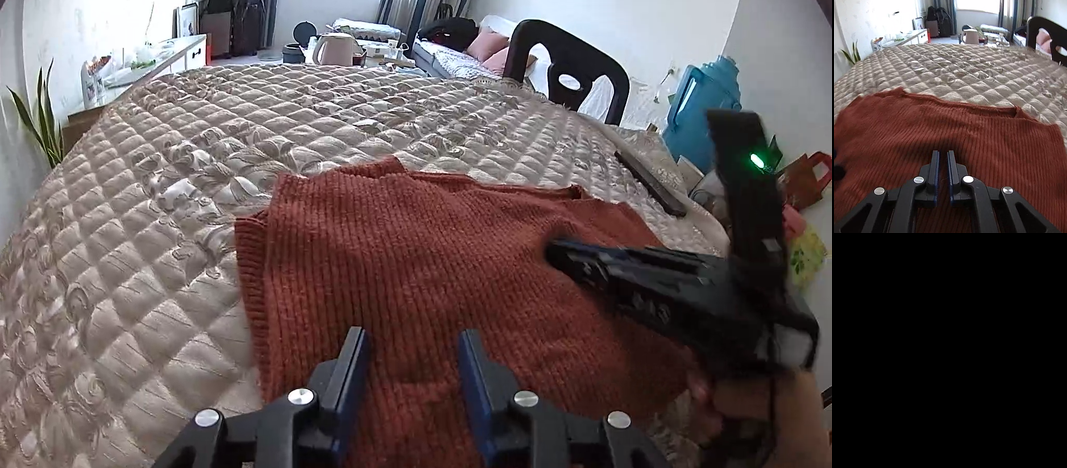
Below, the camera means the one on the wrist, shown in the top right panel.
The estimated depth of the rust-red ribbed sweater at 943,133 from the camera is 12.8 centimeters.
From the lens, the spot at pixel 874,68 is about 28.2 centimeters away.
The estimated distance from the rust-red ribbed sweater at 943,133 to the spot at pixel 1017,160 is 7.9 centimeters.
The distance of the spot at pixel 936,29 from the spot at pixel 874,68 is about 344.3 centimeters.
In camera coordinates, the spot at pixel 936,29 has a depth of 287.9 centimeters.
